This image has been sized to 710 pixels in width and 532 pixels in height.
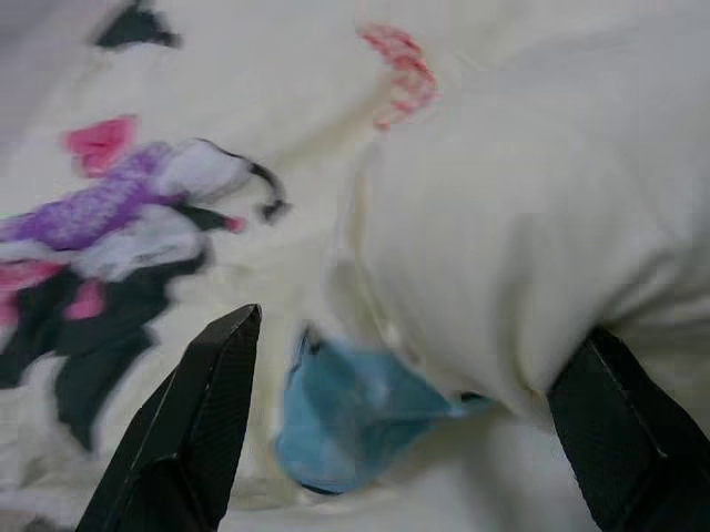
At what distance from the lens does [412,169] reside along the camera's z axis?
0.329ft

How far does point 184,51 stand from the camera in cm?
45.1

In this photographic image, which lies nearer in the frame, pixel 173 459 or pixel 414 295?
pixel 173 459

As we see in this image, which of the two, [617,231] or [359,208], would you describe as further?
[359,208]

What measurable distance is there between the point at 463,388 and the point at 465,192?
4.6 centimetres

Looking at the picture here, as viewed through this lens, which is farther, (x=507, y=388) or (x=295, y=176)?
(x=295, y=176)

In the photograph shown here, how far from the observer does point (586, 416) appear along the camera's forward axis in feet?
0.27

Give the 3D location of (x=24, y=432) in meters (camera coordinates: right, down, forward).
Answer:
(-0.172, 0.091, 0.237)

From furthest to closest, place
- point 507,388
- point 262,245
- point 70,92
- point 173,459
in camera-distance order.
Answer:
1. point 70,92
2. point 262,245
3. point 507,388
4. point 173,459

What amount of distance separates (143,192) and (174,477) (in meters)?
0.27

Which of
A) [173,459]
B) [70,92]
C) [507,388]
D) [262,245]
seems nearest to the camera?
[173,459]

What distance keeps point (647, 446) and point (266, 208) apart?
22.6 centimetres

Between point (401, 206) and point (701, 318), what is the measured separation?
6.0 centimetres

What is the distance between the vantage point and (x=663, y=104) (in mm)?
81

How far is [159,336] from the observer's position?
0.23 metres

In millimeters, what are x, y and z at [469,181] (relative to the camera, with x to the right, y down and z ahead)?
(23, -15, 88)

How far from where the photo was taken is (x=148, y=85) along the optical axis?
45.0 cm

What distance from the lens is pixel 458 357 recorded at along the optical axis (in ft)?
0.30

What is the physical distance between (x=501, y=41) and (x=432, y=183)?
18.0cm

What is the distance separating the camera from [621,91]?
0.09 m

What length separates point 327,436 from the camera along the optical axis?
13.1 centimetres

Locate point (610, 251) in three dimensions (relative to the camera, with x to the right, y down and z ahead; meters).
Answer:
(0.044, -0.002, 0.077)

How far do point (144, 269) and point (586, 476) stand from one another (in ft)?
0.81
